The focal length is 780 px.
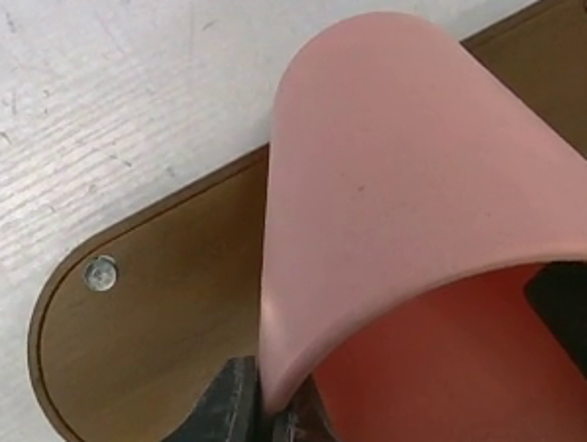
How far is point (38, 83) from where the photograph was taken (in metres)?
0.301

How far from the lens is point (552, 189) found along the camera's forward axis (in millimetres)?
123

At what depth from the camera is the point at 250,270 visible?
0.293 metres

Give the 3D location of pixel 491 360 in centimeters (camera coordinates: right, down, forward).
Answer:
(4.8, 3.4, 18.5)

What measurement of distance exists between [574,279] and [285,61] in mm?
203

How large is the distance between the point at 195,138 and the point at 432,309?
0.147m

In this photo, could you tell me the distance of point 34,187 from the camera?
0.989 feet

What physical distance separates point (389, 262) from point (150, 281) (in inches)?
7.26

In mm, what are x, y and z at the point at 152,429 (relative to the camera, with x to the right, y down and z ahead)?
(-54, 79, 287)

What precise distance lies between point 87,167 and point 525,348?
19.0 centimetres

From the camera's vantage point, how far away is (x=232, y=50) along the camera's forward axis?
1.032 ft

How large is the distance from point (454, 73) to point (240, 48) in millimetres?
149

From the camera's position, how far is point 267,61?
317mm

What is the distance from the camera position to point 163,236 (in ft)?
0.936

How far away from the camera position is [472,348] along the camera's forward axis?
189 mm

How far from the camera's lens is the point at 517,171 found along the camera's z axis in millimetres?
129

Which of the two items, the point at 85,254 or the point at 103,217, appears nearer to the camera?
the point at 85,254

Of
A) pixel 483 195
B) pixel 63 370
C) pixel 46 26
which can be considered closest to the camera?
pixel 483 195

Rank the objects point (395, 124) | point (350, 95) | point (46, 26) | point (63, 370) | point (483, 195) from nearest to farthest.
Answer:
point (483, 195)
point (395, 124)
point (350, 95)
point (63, 370)
point (46, 26)

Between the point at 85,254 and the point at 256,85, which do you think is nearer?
the point at 85,254

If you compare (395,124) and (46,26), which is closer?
(395,124)

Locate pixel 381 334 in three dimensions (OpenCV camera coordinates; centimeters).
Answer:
(2.2, 2.9, 19.3)

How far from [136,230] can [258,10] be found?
0.102 m
